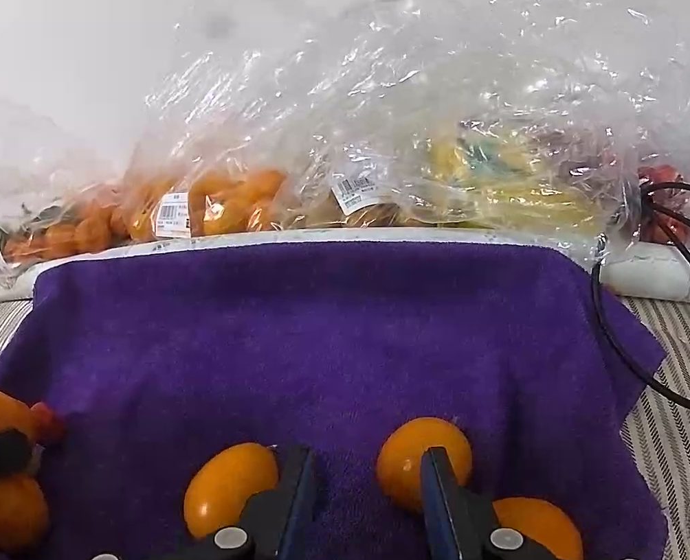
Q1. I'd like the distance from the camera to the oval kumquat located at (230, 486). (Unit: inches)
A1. 4.9 inches from the camera.

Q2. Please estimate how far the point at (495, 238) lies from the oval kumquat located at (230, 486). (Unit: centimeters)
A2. It's about 17.1 centimeters.

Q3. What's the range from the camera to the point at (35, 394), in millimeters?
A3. It's roughly 214 millimeters from the lens.

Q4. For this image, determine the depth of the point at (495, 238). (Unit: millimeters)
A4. 211 millimeters, roughly.

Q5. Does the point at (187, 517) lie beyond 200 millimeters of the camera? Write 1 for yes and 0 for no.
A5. 0

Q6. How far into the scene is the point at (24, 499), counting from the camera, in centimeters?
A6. It's roughly 12.9 centimeters from the lens.

